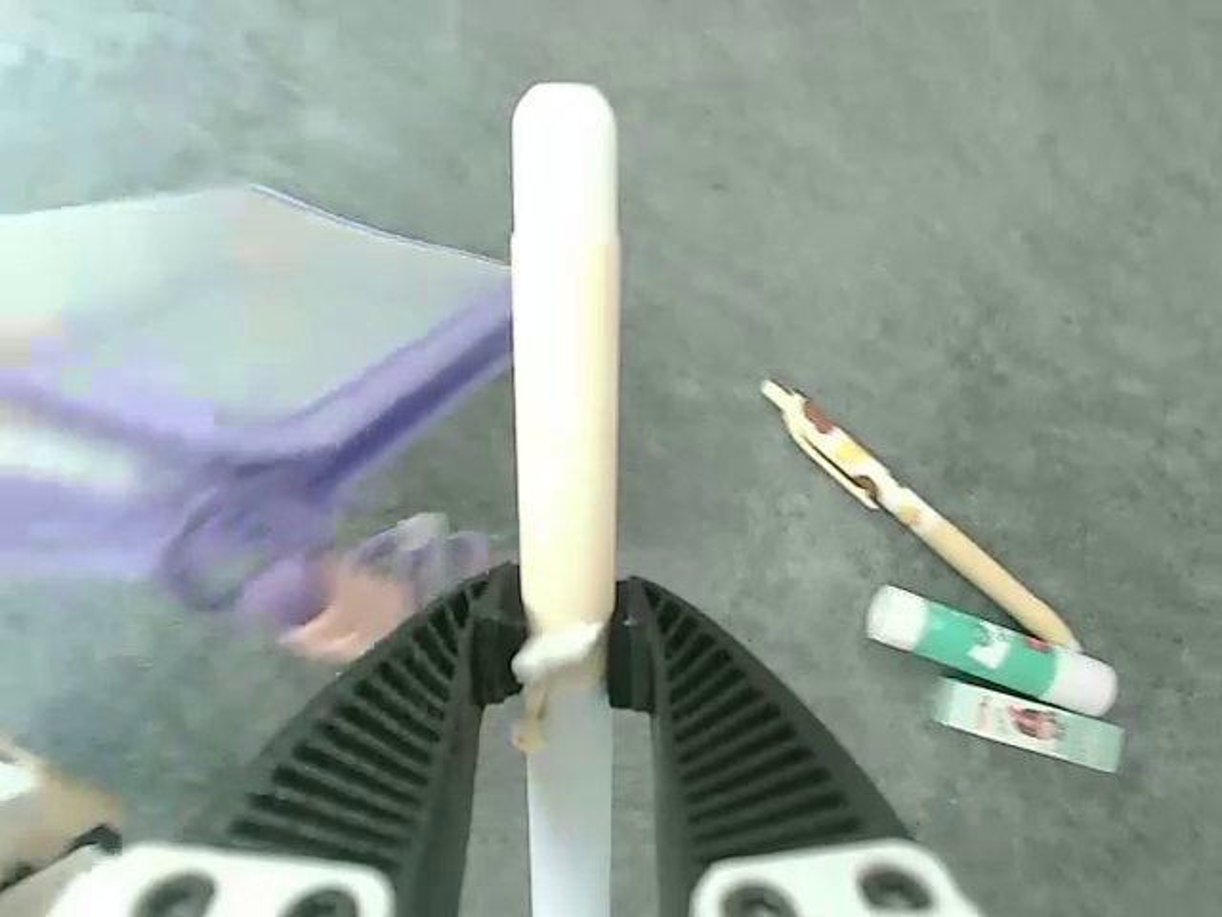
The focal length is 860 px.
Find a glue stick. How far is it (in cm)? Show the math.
Pixel: (909, 621)
Edge pixels: (982, 679), (1001, 627)
Size in the image = sqrt((1001 - 982)**2 + (679 - 627)**2) = 55 px
Actual size ~ 1.9 cm
Distance from the camera = focal length * actual size / size in the image = 860 * 1.9 / 55 = 29.7 cm
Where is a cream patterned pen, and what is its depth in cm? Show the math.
Pixel: (833, 449)
Edge pixels: (762, 388), (1060, 645)
Size in the image = sqrt((1060 - 762)**2 + (645 - 388)**2) = 394 px
Actual size ~ 13.9 cm
Distance from the camera = focal length * actual size / size in the image = 860 * 13.9 / 394 = 30.3 cm
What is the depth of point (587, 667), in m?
0.126
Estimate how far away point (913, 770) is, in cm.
31.0
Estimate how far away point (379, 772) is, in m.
0.090
